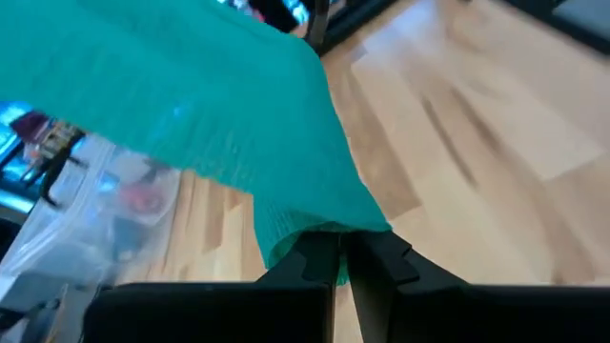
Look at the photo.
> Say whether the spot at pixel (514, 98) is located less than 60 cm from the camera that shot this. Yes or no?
yes
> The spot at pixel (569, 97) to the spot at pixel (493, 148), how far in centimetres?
7.1
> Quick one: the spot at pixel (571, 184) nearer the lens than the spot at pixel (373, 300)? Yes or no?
no
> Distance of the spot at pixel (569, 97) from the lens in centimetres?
25.8
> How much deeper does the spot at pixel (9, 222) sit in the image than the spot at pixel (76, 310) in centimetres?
343.8
